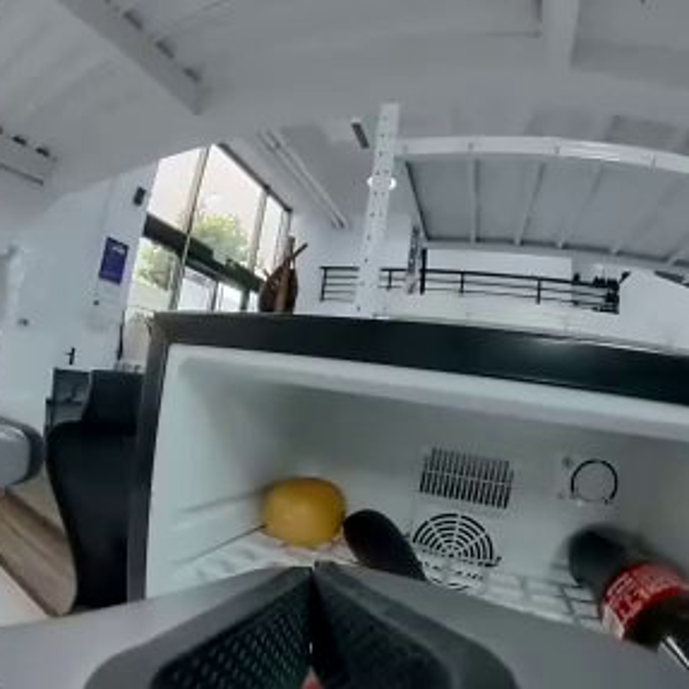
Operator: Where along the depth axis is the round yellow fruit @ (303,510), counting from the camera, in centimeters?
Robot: 28.5 cm
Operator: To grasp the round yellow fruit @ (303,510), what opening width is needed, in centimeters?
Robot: 6.7 cm
